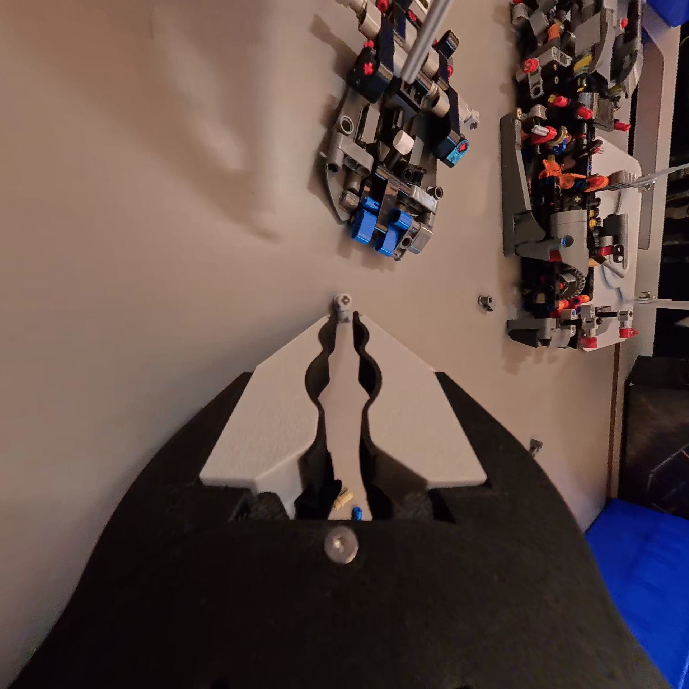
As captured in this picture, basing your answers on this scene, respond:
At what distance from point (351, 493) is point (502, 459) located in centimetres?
11.9

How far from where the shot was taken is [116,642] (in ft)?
0.129

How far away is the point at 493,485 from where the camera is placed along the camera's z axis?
63 millimetres

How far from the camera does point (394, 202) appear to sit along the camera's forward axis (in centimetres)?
15.1

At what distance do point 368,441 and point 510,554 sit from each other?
0.034m

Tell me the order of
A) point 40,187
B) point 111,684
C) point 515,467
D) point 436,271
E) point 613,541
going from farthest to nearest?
point 613,541 → point 436,271 → point 40,187 → point 515,467 → point 111,684

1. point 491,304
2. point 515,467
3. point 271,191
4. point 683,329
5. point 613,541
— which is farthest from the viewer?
point 683,329

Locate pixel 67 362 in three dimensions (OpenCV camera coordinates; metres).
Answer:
(-0.098, 0.006, 0.102)

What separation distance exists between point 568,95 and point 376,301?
21.0 centimetres

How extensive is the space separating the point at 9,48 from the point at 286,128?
90 millimetres

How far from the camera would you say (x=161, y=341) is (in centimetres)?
11.6

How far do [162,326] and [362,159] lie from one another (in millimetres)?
118

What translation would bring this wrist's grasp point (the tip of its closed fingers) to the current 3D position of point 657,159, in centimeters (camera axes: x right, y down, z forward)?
(44.5, -24.9, 25.9)

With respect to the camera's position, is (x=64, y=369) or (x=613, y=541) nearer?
(x=64, y=369)

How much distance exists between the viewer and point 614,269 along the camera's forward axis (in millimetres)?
237

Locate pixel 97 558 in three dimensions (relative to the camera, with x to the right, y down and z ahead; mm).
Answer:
(-44, 38, 51)

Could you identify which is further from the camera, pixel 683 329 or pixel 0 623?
pixel 683 329

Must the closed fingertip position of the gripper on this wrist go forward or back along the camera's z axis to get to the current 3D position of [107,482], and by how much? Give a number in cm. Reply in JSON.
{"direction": "back", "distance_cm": 4.2}

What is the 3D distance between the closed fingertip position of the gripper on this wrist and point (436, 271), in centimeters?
8.3

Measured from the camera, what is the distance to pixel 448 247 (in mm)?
200

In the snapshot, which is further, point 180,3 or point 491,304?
point 491,304

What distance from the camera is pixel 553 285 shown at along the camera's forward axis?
23.0cm

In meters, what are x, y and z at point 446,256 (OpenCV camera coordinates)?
(0.071, -0.061, 0.200)

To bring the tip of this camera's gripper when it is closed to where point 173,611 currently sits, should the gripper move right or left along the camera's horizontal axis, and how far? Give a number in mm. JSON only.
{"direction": "left", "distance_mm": 25}

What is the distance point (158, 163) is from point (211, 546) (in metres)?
0.131

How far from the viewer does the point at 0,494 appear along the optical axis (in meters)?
0.095

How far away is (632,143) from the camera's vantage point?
0.362 metres
